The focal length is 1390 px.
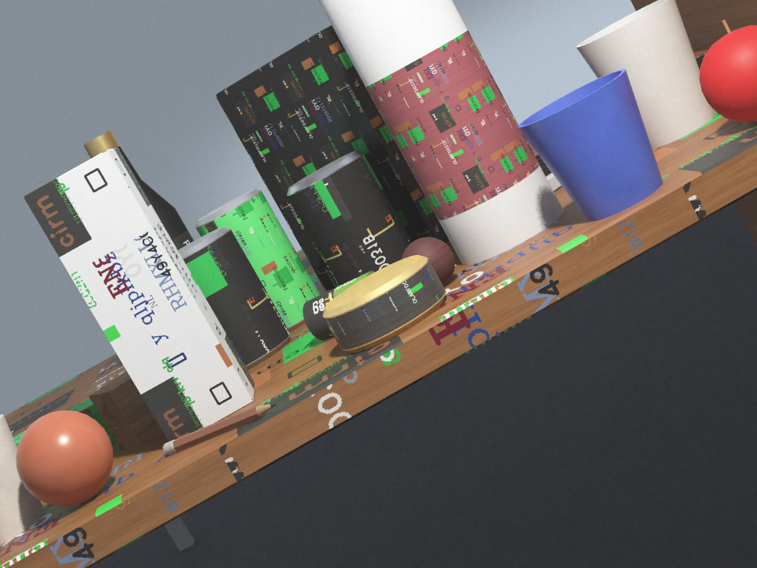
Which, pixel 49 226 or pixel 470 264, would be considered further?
pixel 470 264

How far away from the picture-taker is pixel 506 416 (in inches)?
152.74

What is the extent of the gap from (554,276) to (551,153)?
85 mm

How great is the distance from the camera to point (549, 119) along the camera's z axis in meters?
0.93

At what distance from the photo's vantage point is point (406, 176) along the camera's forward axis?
3.957 ft

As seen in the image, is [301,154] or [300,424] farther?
[301,154]

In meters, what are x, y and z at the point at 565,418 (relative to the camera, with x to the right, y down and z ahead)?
(0.482, 0.348, 3.590)

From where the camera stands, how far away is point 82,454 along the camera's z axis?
94.8cm

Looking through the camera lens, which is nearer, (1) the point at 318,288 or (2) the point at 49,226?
(2) the point at 49,226

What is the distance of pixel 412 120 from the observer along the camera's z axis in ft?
3.35

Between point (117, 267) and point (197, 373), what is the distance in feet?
0.31

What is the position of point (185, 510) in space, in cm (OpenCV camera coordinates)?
(-12.8, 15.1, 92.5)

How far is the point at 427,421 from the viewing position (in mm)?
4264

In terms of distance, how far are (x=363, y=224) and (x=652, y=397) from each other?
236.5cm

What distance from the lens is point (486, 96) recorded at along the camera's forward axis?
102.6cm

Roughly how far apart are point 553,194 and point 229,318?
0.28 meters

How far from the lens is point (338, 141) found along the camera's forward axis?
1.23m
